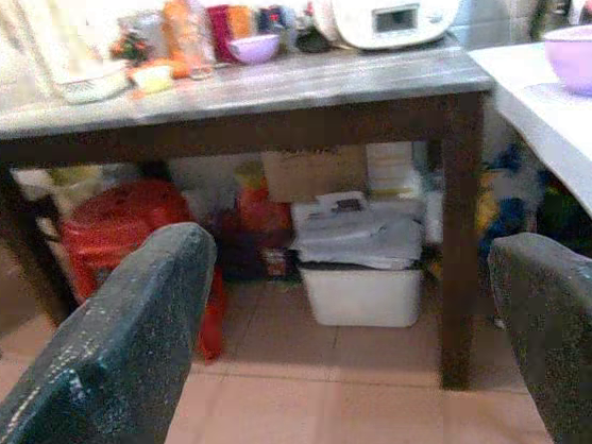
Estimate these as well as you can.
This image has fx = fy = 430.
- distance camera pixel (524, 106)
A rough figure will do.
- As far as I can tell, pixel (524, 106) is 501 millimetres from the camera.
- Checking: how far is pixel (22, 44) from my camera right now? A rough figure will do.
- From where the picture was taken, pixel (22, 44) is about 1396 millimetres away.
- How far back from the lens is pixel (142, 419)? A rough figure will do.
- The camera is separated from pixel (142, 419) by 69 millimetres.
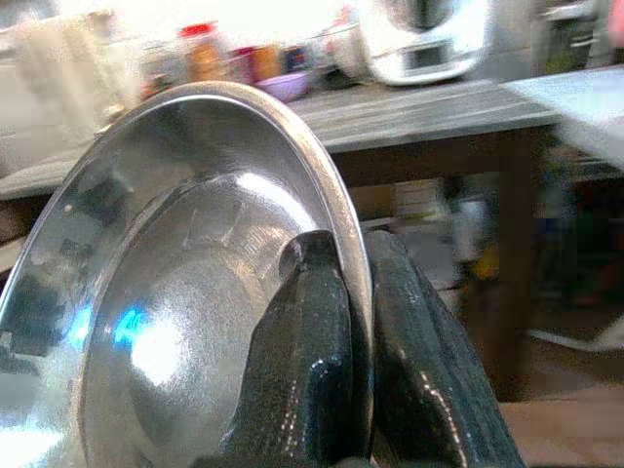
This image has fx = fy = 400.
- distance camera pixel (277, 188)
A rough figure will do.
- As far as I can tell, pixel (277, 188) is 133 millimetres from the camera.
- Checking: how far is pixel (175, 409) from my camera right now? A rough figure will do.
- From where the picture was taken, pixel (175, 409) is about 136 millimetres away.
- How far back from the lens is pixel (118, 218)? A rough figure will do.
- The camera is separated from pixel (118, 218) by 165 millimetres.
